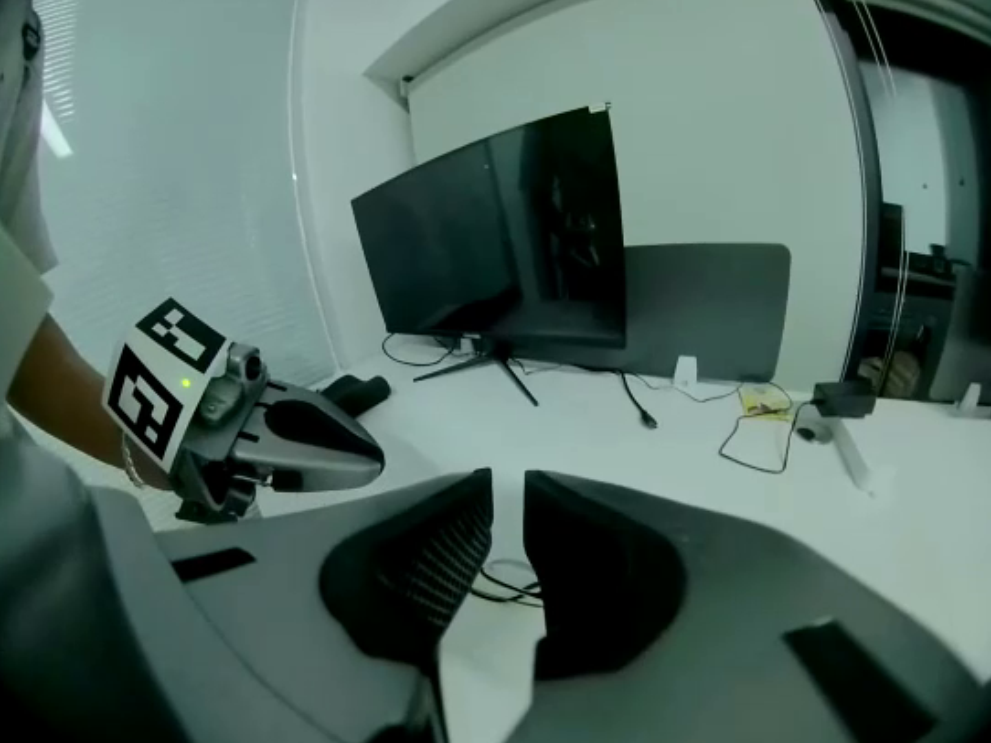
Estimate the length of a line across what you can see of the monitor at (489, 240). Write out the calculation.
Real size ≈ 36.4 cm
Endpoints: (480, 141), (498, 338)
Size in pixels = √((498 - 480)² + (338 - 141)²) = 198 px
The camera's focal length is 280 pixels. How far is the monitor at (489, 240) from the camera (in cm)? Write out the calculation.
Depth = focal length × real size / size in pixels = 280 × 36.4 / 198 = 51.5 cm
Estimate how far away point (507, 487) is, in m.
0.332
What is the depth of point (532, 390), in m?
0.549
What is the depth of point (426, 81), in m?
0.800
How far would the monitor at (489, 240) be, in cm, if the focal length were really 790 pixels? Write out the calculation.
Depth = focal length × real size / size in pixels = 790 × 36.4 / 198 = 145.2 cm
